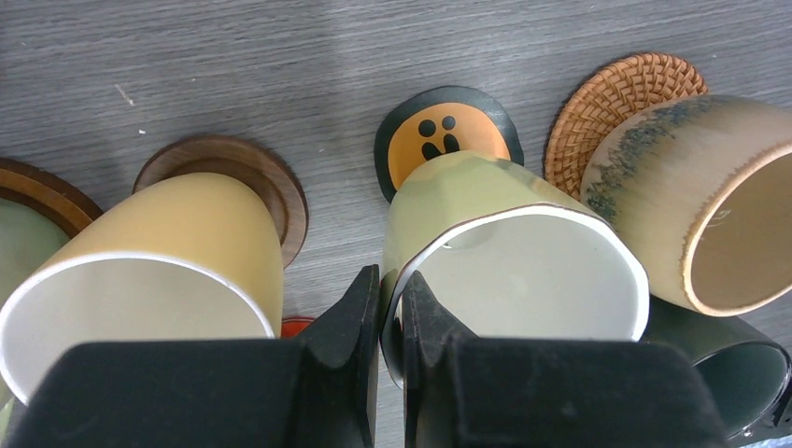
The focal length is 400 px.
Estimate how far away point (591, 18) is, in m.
0.21
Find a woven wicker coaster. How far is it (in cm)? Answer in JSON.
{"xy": [650, 78], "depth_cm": 22.6}
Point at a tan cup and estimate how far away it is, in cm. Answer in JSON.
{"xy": [176, 294], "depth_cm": 18.2}
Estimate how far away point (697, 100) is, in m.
0.19
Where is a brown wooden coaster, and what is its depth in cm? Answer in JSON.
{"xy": [34, 189], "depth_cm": 18.8}
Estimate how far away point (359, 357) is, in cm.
7.1
